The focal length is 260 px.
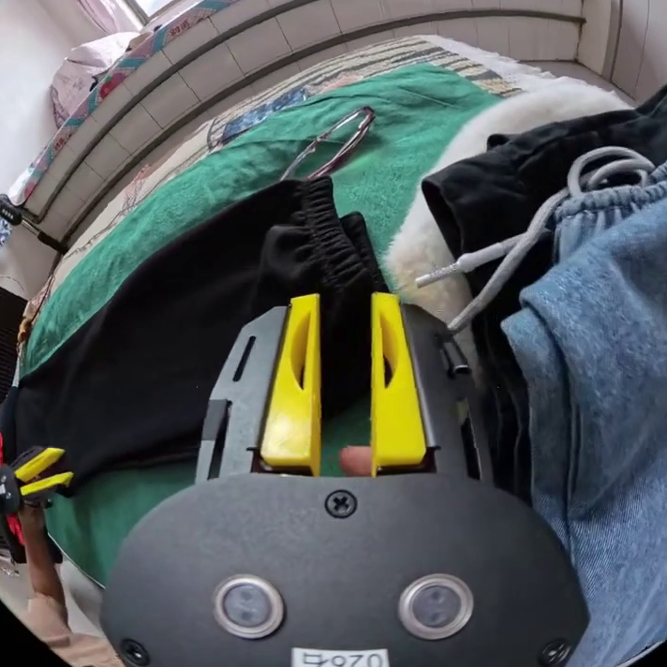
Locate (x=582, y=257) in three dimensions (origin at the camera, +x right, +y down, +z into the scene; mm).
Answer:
(79, -22, 58)

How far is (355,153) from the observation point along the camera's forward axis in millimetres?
268

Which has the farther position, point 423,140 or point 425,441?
point 423,140

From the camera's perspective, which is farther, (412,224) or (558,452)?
(412,224)

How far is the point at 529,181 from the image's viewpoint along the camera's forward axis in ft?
0.314

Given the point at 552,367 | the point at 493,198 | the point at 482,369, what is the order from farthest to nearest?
the point at 482,369
the point at 493,198
the point at 552,367

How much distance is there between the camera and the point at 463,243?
10.7 cm

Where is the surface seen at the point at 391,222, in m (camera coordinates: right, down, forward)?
(0.051, -0.098, 0.216)

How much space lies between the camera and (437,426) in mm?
67

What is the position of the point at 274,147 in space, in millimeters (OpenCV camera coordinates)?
(-86, -250, 299)

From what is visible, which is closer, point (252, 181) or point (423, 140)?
point (423, 140)

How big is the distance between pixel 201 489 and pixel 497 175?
0.163 m

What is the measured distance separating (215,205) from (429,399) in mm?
368

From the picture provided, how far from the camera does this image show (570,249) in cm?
7.6

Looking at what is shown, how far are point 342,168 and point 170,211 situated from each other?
0.286m

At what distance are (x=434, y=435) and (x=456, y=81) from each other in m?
0.430

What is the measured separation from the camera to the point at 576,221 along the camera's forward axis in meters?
0.070

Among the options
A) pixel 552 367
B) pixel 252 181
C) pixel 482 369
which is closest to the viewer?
pixel 552 367

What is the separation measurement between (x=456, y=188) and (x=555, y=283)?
6.8 centimetres

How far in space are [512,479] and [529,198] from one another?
0.461 ft

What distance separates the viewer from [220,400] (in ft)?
0.250

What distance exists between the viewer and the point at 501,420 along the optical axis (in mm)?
109

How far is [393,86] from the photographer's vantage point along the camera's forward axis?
257 mm
